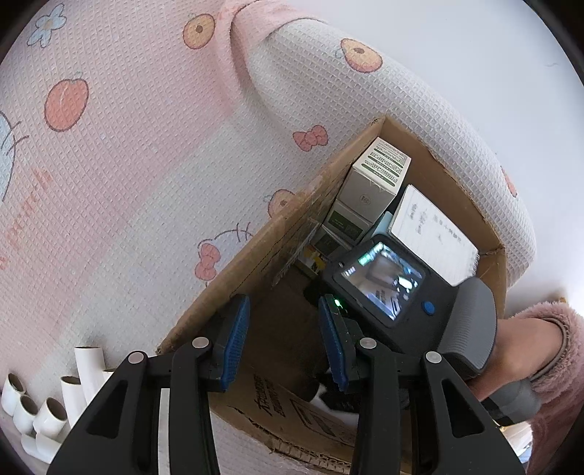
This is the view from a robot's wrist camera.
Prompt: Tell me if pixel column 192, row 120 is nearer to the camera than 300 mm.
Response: Yes.

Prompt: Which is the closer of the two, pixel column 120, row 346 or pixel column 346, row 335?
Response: Pixel column 346, row 335.

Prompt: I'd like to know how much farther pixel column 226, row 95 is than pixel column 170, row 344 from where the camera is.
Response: 152 mm.

